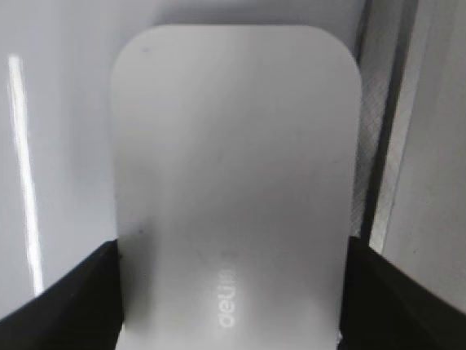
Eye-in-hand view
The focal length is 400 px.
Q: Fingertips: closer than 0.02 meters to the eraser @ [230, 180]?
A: no
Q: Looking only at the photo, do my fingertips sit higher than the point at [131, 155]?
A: no
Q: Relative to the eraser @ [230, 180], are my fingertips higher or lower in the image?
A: lower
